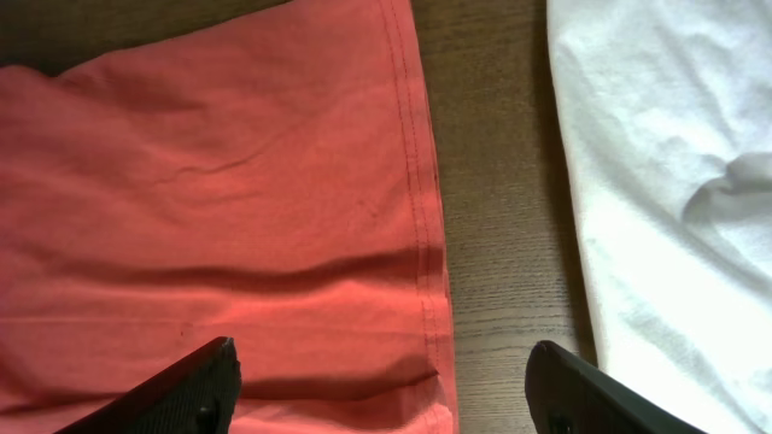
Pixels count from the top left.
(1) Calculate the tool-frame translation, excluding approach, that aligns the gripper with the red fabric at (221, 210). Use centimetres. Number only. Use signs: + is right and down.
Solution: -9.8, 2.3
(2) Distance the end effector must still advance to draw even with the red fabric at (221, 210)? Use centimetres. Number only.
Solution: 14.2
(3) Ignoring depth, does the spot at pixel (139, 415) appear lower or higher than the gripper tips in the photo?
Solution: lower
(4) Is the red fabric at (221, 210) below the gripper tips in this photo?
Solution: no
